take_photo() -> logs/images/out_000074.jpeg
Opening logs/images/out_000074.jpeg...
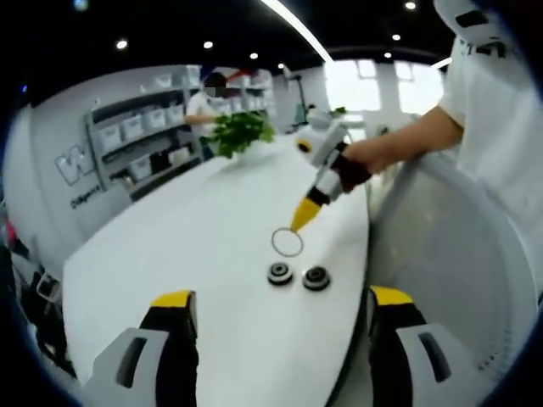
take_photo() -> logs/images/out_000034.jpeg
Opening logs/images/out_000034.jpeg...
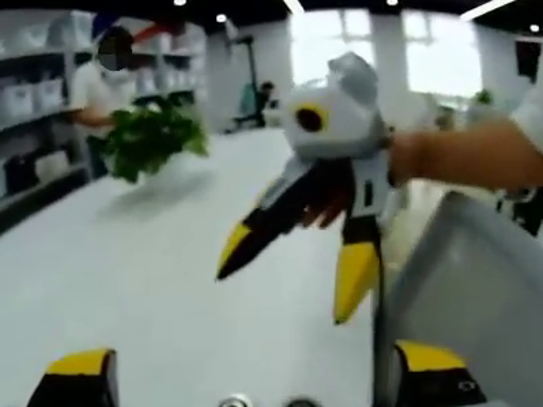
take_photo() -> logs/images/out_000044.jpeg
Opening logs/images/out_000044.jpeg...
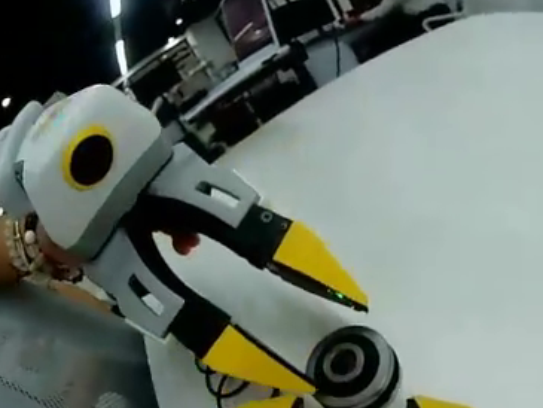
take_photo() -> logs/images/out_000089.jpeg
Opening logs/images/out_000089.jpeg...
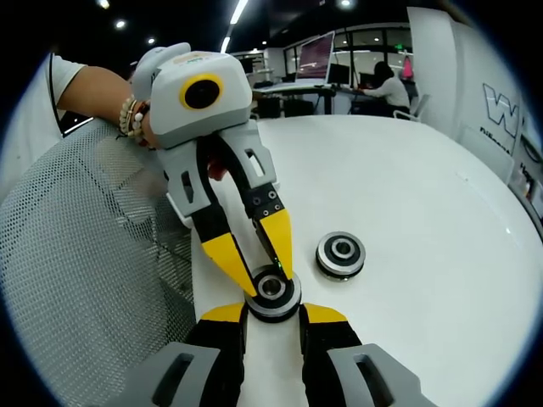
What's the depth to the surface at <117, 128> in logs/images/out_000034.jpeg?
Roughly 0.782m from the viewpoint.
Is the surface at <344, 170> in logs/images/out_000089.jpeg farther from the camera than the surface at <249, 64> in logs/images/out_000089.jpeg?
No.
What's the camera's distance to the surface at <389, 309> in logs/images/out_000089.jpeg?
It's roughly 0.109m from the lens.
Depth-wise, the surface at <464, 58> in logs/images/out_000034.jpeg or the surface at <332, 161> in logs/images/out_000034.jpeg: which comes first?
The surface at <332, 161> in logs/images/out_000034.jpeg, it seems.
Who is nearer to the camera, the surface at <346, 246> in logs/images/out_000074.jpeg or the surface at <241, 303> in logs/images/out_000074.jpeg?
I'd say the surface at <241, 303> in logs/images/out_000074.jpeg.
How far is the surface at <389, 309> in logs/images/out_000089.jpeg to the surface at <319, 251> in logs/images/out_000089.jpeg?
It comes to 0.081m.
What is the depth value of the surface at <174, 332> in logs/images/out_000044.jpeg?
It's about 0.127m away.
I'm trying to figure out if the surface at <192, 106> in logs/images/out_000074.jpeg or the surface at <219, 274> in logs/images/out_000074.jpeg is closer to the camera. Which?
It's the surface at <219, 274> in logs/images/out_000074.jpeg.
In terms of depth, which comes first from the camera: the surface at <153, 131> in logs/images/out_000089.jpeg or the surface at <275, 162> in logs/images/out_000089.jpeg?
The surface at <153, 131> in logs/images/out_000089.jpeg is closest.
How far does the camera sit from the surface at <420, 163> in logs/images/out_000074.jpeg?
Estimated at 0.240m.
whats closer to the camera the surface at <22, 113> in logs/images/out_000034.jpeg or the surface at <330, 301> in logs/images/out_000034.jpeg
It's the surface at <330, 301> in logs/images/out_000034.jpeg.
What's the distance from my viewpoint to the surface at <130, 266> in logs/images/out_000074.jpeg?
The camera is 0.360m from the surface at <130, 266> in logs/images/out_000074.jpeg.
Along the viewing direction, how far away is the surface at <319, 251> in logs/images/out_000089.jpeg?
Maybe 0.139m.
